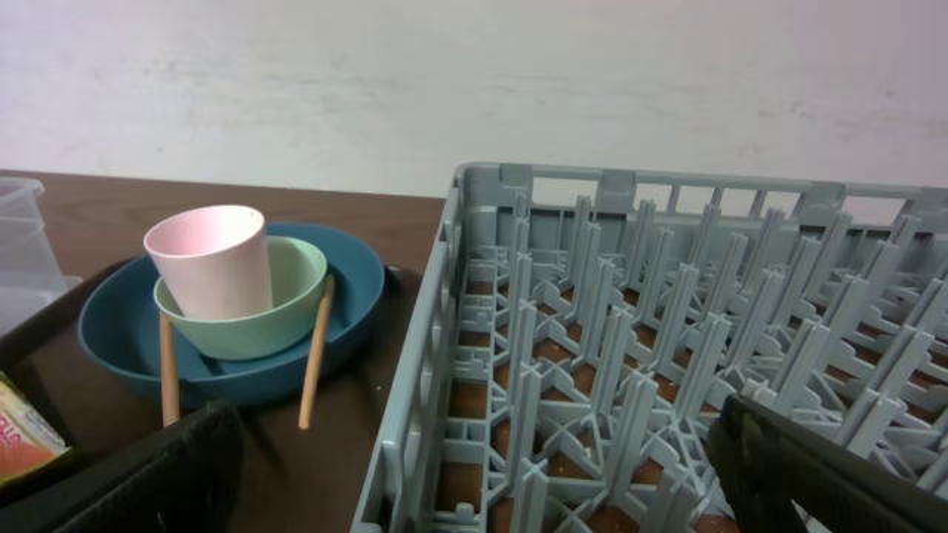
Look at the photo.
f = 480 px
Q: Before grasping the snack wrapper, what lateral and vertical alignment move is needed? In centimeters, please.
A: left 24.9 cm, down 13.7 cm
Q: Which is nearer the fingertip pads, the pink cup or the dark blue plate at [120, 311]?
A: the pink cup
Q: Distance of the snack wrapper from the lens? In centimeters, please.
A: approximately 27.2 cm
